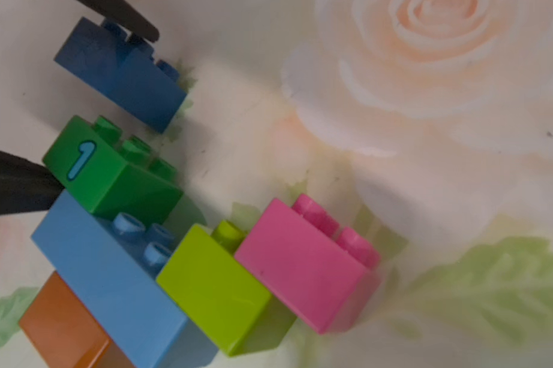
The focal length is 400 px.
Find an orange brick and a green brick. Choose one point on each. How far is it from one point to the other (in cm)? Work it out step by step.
Orange brick: pixel (89, 365), depth ≈ 12.0 cm
Green brick: pixel (109, 173), depth ≈ 13.0 cm
Gap in the image plane ≈ 5.4 cm
Depth gap = 13.0 − 12.0 = 1.0 cm
Straight-line distance = √(gap in the image plane² + depth gap²) = √(5.4² + 1.0²) = 5.5 cm
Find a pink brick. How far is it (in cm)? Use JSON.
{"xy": [317, 271], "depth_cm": 10.6}
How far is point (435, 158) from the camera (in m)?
0.132
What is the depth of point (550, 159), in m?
0.122
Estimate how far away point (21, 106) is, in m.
0.195
